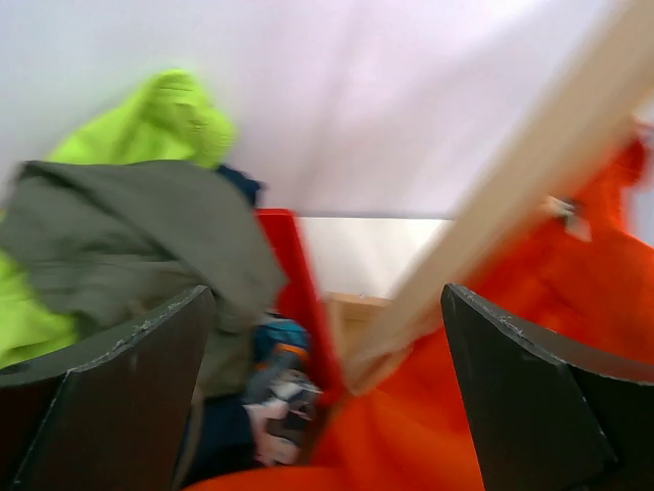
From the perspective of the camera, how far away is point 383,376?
40.2cm

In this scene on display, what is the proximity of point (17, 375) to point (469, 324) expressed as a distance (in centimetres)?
11.0

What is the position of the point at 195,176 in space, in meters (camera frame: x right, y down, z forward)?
(-0.144, -0.075, 0.433)

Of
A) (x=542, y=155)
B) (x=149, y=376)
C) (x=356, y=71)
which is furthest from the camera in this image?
(x=356, y=71)

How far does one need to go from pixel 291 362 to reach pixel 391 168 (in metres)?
0.376

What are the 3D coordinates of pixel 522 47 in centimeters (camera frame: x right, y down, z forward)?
(26.4, -26.7, 53.5)

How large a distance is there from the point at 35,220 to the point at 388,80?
0.437 meters

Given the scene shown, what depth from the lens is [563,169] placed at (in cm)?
22.5

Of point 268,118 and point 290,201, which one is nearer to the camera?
point 268,118

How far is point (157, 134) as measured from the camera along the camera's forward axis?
478 millimetres

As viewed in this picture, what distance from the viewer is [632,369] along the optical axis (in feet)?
0.231

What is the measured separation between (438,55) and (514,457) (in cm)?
53.0

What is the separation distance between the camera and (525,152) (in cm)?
24.1

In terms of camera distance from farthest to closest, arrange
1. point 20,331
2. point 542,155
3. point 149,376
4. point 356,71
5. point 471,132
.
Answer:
point 471,132, point 356,71, point 20,331, point 542,155, point 149,376

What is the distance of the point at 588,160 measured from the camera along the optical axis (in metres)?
0.219

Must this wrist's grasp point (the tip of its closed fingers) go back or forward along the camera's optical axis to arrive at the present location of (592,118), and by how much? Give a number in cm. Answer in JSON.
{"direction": "forward", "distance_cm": 5.4}

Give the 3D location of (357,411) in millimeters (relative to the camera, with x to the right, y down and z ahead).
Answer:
(29, 167, 400)

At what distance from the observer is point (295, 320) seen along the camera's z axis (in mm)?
552

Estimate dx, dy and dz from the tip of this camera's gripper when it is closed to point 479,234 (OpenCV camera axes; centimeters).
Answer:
(10.7, -2.5, 12.6)

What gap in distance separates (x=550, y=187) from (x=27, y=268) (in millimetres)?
430

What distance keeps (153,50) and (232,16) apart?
0.313ft

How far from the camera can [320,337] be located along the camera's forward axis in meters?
0.496

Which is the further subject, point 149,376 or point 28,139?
point 28,139

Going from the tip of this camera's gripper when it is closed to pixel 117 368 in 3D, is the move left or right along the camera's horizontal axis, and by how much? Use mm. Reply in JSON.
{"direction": "left", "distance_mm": 43}

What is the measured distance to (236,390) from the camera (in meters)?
0.392

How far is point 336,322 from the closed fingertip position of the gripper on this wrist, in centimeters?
40.0

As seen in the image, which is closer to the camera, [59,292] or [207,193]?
[59,292]
